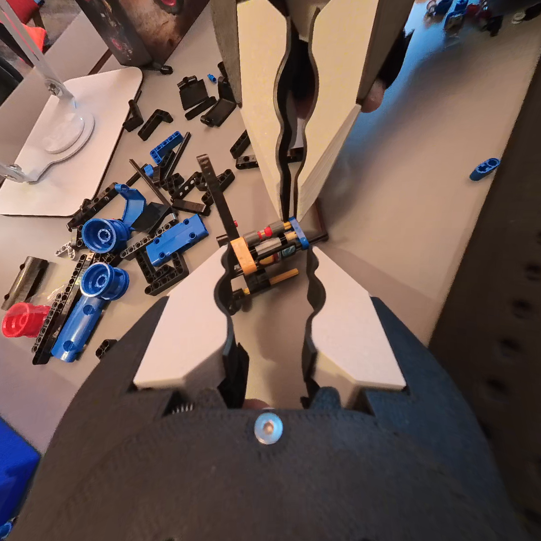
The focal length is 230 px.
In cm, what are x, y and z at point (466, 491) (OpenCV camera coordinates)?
(3.8, 4.3, 4.4)

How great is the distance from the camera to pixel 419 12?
218 millimetres

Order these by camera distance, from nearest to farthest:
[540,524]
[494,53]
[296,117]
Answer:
1. [540,524]
2. [296,117]
3. [494,53]

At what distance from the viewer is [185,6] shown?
292mm

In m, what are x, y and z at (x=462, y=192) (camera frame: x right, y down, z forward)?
(0.135, -0.055, 0.160)

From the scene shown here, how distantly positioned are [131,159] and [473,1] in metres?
0.367

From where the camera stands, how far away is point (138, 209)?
22.7 centimetres

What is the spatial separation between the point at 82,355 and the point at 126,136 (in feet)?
0.810

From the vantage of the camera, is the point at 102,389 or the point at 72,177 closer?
the point at 102,389

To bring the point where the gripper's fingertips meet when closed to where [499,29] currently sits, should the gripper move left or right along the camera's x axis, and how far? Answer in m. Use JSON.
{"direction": "right", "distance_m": 0.189}

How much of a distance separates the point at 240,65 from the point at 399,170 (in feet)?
0.439

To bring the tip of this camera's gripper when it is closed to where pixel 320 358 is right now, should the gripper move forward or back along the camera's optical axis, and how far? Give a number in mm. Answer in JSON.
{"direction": "back", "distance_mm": 83}

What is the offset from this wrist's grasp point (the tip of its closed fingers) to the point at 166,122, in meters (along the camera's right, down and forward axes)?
(-0.121, -0.157, 0.112)

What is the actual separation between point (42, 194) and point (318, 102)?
0.340 metres

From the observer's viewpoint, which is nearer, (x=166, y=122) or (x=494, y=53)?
(x=494, y=53)

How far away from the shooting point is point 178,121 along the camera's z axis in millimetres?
258

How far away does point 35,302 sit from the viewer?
0.744 ft

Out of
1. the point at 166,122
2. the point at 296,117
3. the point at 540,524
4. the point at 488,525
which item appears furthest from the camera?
the point at 166,122

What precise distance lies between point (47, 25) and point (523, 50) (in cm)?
402.2

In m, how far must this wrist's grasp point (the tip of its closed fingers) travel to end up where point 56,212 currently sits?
0.270

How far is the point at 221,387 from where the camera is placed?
0.154 m

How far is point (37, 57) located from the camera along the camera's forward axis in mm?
270

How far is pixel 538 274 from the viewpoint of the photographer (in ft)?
0.391

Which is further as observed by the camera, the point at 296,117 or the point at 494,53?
the point at 494,53

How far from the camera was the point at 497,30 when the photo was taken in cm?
18.7

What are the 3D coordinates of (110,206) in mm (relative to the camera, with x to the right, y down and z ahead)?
(-172, -68, 244)

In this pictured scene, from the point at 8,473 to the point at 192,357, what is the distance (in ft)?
0.705
